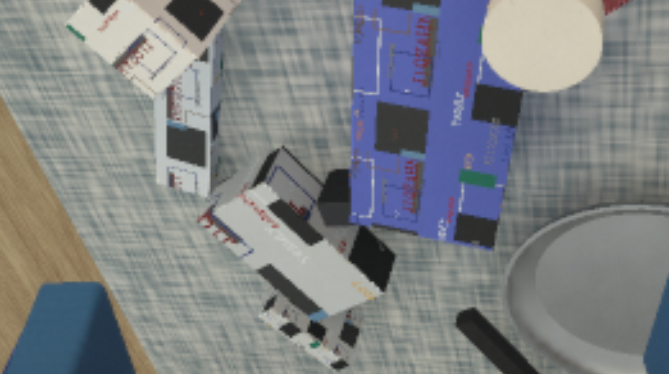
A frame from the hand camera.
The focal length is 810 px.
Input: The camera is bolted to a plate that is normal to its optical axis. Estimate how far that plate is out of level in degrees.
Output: 46
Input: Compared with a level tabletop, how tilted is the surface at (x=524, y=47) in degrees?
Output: 0
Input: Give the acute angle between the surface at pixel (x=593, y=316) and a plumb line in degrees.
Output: 90
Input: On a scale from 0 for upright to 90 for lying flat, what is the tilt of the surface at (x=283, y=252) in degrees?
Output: 90
